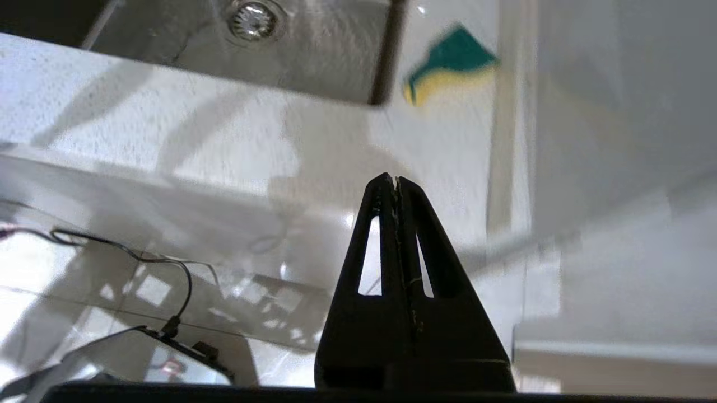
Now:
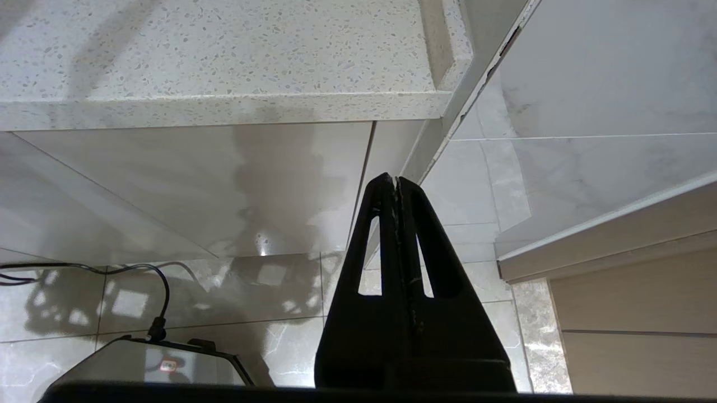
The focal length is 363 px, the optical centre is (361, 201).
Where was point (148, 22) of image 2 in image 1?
[240, 111]
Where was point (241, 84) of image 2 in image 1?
[306, 192]
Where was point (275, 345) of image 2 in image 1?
[273, 368]
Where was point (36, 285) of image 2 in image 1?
[79, 251]
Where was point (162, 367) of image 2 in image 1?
[166, 368]
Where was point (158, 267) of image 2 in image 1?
[185, 264]
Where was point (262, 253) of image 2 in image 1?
[282, 277]
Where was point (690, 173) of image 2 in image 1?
out of view
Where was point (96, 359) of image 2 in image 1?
[108, 344]
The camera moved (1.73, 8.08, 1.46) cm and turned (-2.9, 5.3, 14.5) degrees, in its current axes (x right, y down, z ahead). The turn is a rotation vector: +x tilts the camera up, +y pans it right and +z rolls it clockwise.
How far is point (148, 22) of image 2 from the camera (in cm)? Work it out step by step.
In image 1: (240, 111)
Lens distortion: small
With the camera's turn undone = (240, 111) rotated by (2.9, -5.3, -14.5) degrees = (178, 127)
Parallax in y = 127 - 22 = 105 px
Pixels from centre = 127 - 201 = -74 px
Depth = (focal length * move down - pixels from centre * move ahead) / parallax = (363 * 8.08 - (-74) * 1.46) / 105 = (2933.04 - (-108.04)) / 105 = 3041.08 / 105 = 29.0 cm
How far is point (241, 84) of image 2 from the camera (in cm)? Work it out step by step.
In image 1: (306, 192)
Lens distortion: small
With the camera's turn undone = (306, 192) rotated by (2.9, -5.3, -14.5) degrees = (268, 192)
Parallax in y = 192 - 84 = 108 px
Pixels from centre = 192 - 201 = -9 px
Depth = (focal length * move down - pixels from centre * move ahead) / parallax = (363 * 8.08 - (-9) * 1.46) / 108 = (2933.04 - (-13.14)) / 108 = 2946.18 / 108 = 27.3 cm
